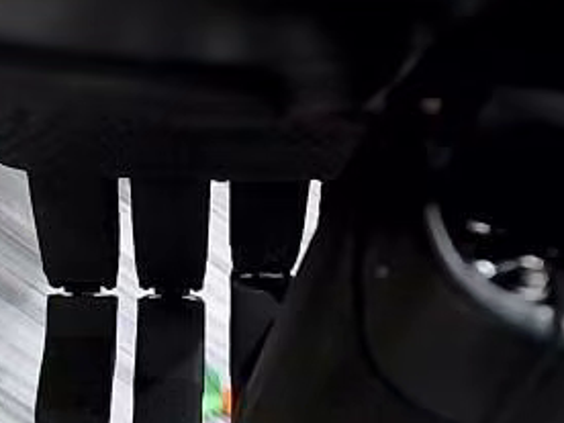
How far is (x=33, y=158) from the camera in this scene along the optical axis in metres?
0.088

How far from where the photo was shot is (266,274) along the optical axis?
146mm

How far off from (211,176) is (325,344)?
0.151 ft

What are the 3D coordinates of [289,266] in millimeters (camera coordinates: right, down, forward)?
(2, 13, 145)

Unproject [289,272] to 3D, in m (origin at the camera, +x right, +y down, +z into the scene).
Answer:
(0.002, 0.014, 0.145)

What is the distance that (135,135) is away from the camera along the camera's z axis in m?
0.078

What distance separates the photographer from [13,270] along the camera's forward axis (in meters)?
0.814

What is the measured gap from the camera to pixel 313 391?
0.200 feet

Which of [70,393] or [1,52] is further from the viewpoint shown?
[70,393]

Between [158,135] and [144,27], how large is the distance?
2.8 cm

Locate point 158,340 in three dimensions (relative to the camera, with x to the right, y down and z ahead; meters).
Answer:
(-0.030, 0.031, 0.147)

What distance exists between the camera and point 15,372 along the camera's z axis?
71.7 centimetres

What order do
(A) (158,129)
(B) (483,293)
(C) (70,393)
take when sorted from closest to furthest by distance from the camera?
(B) (483,293) < (A) (158,129) < (C) (70,393)

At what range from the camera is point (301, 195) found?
13.9 cm

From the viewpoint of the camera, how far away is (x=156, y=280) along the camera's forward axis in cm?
14.9

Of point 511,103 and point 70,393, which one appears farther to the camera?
point 70,393

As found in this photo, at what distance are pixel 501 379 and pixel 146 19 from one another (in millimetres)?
41

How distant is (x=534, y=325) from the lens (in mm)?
51

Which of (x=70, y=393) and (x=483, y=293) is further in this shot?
(x=70, y=393)

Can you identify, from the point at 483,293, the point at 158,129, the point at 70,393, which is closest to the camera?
the point at 483,293

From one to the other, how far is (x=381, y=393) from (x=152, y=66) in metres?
0.036

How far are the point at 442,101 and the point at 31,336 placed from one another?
0.794m
